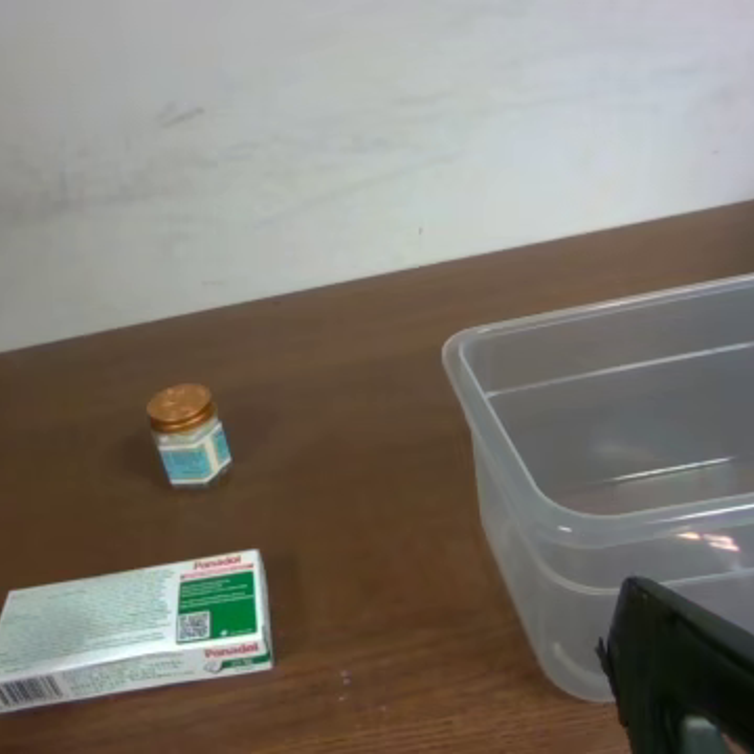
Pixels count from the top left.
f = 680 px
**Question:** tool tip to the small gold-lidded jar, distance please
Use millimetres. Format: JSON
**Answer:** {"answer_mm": 298}

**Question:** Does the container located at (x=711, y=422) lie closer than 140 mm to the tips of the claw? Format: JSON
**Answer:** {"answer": false}

